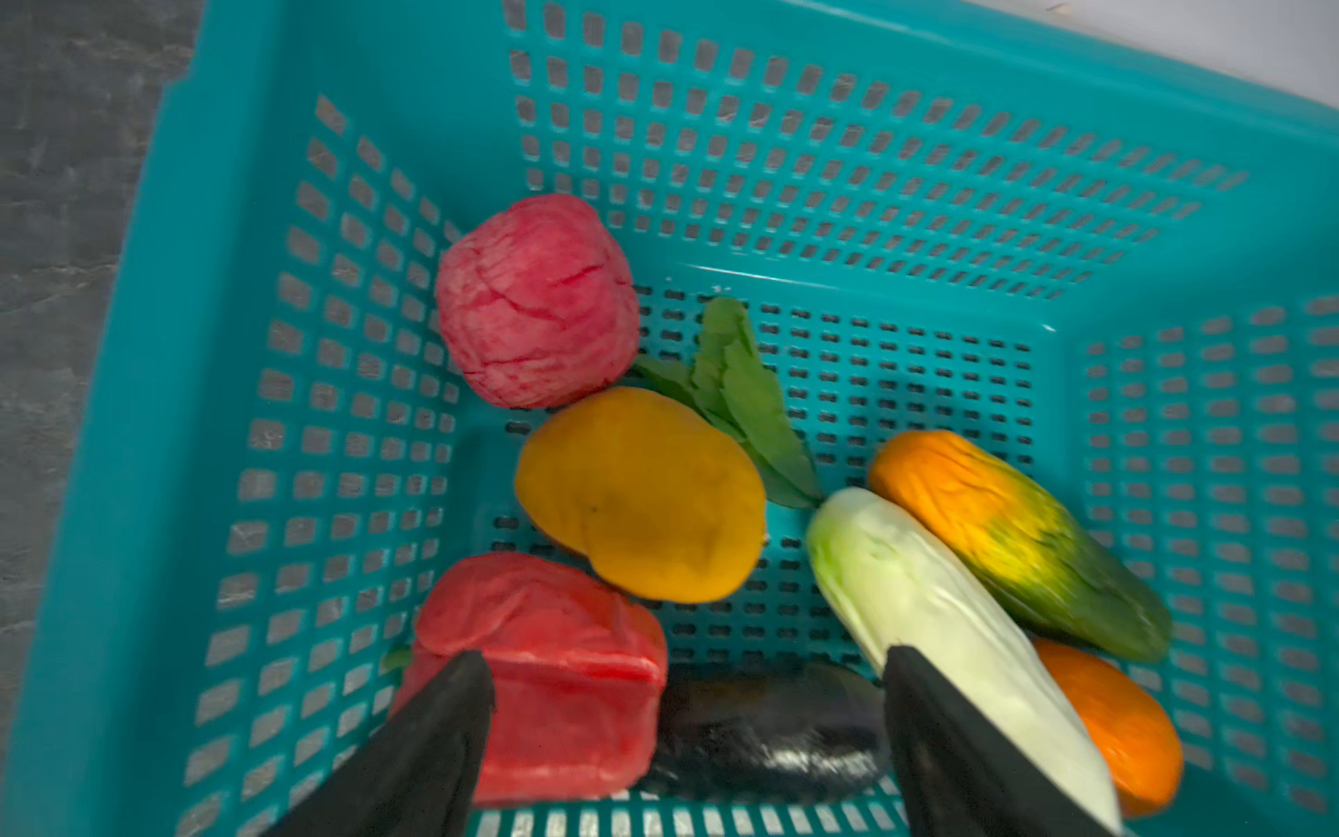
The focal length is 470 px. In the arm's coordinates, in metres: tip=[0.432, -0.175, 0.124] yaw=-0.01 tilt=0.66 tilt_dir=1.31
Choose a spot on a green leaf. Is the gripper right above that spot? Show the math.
Green leaf: pixel (750, 388)
Where the gripper would land: (643, 621)
Error right in the picture ≈ 0.051 m
Error up in the picture ≈ 0.079 m
Picture right, in the arm's axes = (cos(yaw), sin(yaw)) = (cos(-0.01), sin(-0.01)) = (1.000, -0.010)
Picture up, in the arm's axes = (-sin(yaw), cos(yaw)) = (0.010, 1.000)
Move = error right × picture right + error up × picture up = 0.051 × (1.000, -0.010) + 0.079 × (0.010, 1.000) = (0.052, 0.078) m
New position = tip + move = (0.432, -0.175) + (0.052, 0.078) = (0.484, -0.097) m
Distance to move = √(0.052² + 0.078²) = 0.094 m
Lined up (within 0.02 m)? 0.094 ≥ 0.02, so no
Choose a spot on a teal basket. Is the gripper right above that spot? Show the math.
Teal basket: pixel (1015, 222)
Where the gripper would land: (643, 621)
Error right in the picture ≈ 0.147 m
Error up in the picture ≈ 0.135 m
Picture right, in the arm's axes = (cos(yaw), sin(yaw)) = (cos(-0.01), sin(-0.01)) = (1.000, -0.010)
Picture up, in the arm's axes = (-sin(yaw), cos(yaw)) = (0.010, 1.000)
Move = error right × picture right + error up × picture up = 0.147 × (1.000, -0.010) + 0.135 × (0.010, 1.000) = (0.148, 0.134) m
New position = tip + move = (0.432, -0.175) + (0.148, 0.134) = (0.580, -0.041) m
Distance to move = √(0.148² + 0.134²) = 0.200 m
Lined up (within 0.02 m)? 0.200 ≥ 0.02, so no
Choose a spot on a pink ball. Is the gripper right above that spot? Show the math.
Pink ball: pixel (537, 298)
Where the gripper would land: (643, 621)
Error right in the picture ≈ -0.035 m
Error up in the picture ≈ 0.091 m
Picture right, in the arm's axes = (cos(yaw), sin(yaw)) = (cos(-0.01), sin(-0.01)) = (1.000, -0.010)
Picture up, in the arm's axes = (-sin(yaw), cos(yaw)) = (0.010, 1.000)
Move = error right × picture right + error up × picture up = -0.035 × (1.000, -0.010) + 0.091 × (0.010, 1.000) = (-0.034, 0.091) m
New position = tip + move = (0.432, -0.175) + (-0.034, 0.091) = (0.398, -0.084) m
Distance to move = √((-0.034)² + 0.091²) = 0.097 m
Lined up (within 0.02 m)? 0.097 ≥ 0.02, so no
